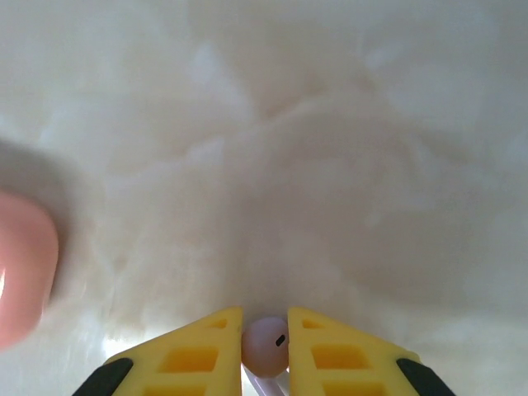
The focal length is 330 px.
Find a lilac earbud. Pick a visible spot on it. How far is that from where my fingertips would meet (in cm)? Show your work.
Where the fingertips would meet: pixel (266, 324), depth ≈ 9.3 cm
Lilac earbud: pixel (265, 340), depth ≈ 8.9 cm
Forward = object depth − fingertip depth = 8.9 − 9.3 = -0.4 cm
Right of the fingertips ≈ 0.0 cm
Down from the fingertips ≈ 0.3 cm
Straight-line distance = √(forward² + right² + down²) = √((-0.4)² + 0.0² + 0.3²) = 0.5 cm
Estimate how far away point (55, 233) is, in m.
0.091
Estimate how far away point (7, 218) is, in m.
0.080
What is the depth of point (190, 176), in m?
0.092
